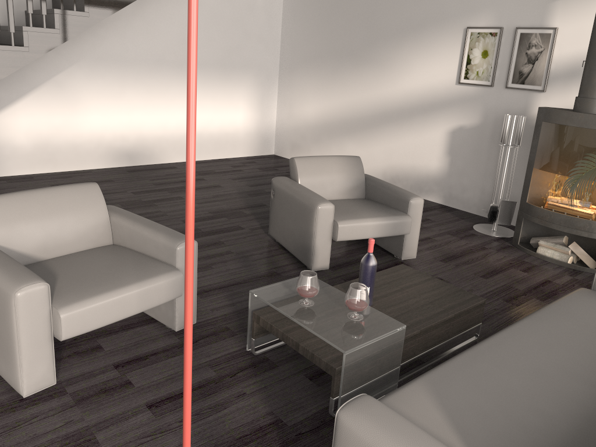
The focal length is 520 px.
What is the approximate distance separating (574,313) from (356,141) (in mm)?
4564

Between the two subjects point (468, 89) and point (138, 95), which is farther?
point (138, 95)

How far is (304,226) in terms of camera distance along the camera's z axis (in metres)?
3.73

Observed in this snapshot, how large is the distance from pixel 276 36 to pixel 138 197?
359 centimetres

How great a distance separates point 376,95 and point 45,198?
4538 mm

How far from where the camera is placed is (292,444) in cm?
207

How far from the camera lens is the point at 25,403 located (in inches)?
86.3

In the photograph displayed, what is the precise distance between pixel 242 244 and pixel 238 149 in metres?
3.67

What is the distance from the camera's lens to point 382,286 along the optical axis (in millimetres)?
2998

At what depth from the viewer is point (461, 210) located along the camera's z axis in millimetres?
5703

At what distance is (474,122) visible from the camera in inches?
215

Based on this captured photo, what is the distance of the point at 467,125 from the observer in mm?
5524

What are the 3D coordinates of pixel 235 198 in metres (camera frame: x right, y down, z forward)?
(-0.67, -0.05, 5.51)

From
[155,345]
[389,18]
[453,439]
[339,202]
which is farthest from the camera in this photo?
[389,18]

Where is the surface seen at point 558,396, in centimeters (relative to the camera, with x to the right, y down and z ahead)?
(92, 68, 182)

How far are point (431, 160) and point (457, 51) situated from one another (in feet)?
3.98

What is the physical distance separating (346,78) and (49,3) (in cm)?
356

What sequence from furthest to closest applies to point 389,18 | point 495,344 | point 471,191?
point 389,18 → point 471,191 → point 495,344

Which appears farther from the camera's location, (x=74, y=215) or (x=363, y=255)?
(x=363, y=255)

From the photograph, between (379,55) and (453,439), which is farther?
(379,55)

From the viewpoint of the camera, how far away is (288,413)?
7.38 ft

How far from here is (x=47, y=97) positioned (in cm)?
580

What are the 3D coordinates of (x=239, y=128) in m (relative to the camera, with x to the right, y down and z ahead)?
(-0.86, -1.11, 7.59)
